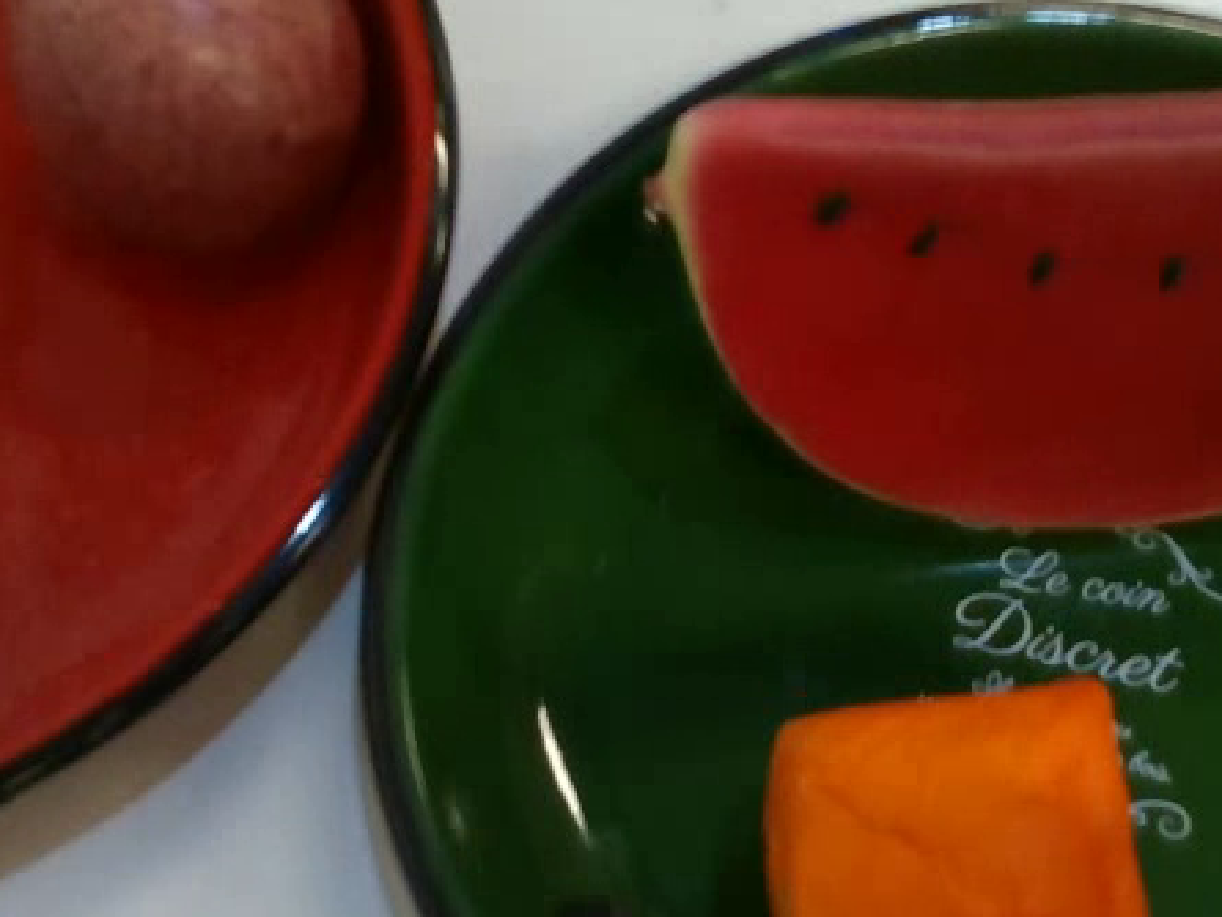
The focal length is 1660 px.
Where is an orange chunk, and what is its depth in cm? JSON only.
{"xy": [954, 860], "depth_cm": 21.8}
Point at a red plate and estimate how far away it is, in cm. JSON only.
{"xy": [75, 448], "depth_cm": 30.6}
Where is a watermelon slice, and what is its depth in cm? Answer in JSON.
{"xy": [1179, 303], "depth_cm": 24.9}
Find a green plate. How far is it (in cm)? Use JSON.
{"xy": [616, 583], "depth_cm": 29.0}
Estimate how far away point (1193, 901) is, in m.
0.274
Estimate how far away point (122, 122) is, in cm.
27.6
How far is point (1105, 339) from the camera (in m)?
0.253
